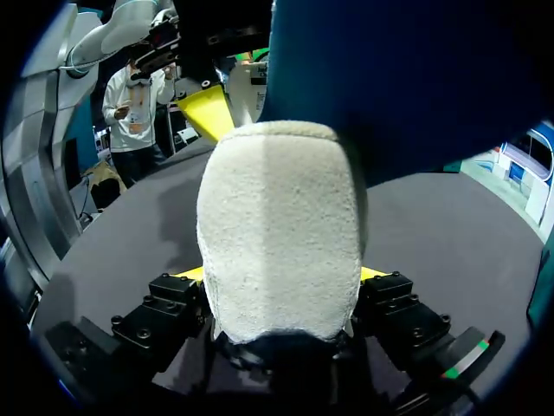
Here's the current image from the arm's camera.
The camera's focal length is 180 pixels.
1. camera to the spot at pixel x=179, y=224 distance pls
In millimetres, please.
It's 207 millimetres away.
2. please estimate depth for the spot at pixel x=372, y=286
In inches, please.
Looks like 2.7 inches.
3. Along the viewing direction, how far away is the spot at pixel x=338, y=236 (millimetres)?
Close to 53 millimetres.
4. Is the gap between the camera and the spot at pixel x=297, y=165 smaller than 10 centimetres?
Yes.
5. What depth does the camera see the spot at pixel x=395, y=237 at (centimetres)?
I'd estimate 17.4 centimetres.
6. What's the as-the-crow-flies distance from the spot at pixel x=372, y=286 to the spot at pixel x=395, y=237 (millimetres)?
Close to 137 millimetres.
